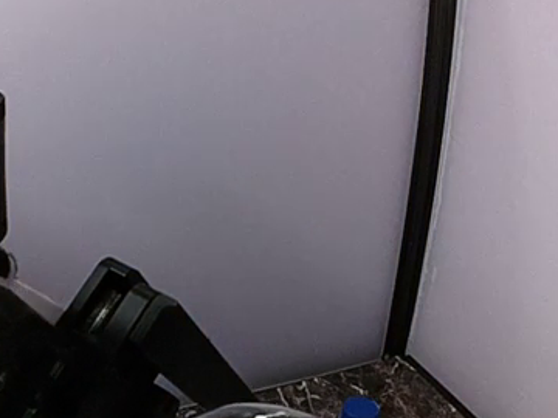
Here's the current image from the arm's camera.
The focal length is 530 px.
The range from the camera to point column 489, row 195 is 70.5 cm.
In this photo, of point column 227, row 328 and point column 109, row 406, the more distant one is point column 227, row 328.
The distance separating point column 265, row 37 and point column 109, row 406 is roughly 56.7 cm.
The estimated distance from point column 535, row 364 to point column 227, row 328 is 44.0 cm.
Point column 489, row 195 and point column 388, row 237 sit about 19.3 cm from each other.
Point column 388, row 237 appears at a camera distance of 84.4 cm.
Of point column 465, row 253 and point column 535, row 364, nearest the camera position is point column 535, row 364.
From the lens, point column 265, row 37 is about 64.6 cm away.
